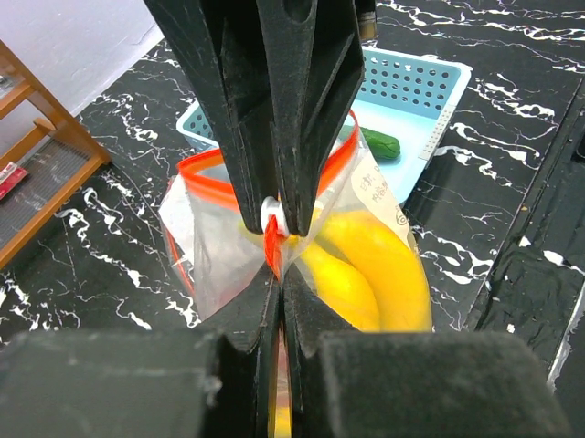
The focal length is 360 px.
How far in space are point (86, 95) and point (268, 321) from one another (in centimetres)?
73.4

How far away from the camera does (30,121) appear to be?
60.6cm

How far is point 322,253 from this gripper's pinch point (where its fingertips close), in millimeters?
75

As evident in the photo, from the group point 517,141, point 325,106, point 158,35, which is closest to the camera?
point 325,106

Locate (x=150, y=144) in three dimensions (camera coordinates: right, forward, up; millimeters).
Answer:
(-214, 563, 122)

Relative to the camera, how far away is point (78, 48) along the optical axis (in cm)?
62.8

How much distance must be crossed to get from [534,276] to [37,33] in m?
0.78

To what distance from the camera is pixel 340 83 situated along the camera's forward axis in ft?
0.47

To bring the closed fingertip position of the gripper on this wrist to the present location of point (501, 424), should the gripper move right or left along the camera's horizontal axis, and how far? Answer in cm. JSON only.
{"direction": "right", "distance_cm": 1.9}

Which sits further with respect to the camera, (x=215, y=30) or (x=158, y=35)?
(x=158, y=35)

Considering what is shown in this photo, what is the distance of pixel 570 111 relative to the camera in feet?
1.43

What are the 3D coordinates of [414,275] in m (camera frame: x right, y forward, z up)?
(0.080, 0.223, -0.034)

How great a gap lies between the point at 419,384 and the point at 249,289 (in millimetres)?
80

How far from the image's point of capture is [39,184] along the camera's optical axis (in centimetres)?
56.4

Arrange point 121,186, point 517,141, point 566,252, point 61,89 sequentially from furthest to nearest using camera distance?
point 61,89
point 121,186
point 517,141
point 566,252

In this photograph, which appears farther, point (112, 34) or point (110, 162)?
point (112, 34)

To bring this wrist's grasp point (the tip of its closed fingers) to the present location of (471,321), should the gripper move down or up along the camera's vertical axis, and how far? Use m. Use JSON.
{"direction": "down", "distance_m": 0.077}

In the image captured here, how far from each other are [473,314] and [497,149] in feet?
0.69

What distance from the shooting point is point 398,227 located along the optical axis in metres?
0.23

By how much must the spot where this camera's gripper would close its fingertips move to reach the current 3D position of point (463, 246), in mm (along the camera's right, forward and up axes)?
(191, 229, -8)

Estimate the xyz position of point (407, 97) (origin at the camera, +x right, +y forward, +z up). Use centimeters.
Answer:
(15.8, 46.5, 16.2)

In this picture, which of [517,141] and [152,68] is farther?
[152,68]

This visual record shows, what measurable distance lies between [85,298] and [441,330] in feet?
1.35

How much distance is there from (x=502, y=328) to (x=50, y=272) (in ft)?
1.77

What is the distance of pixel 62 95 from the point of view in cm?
63.4

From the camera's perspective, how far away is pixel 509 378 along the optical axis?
0.03 metres

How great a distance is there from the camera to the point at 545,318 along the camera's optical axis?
328 millimetres
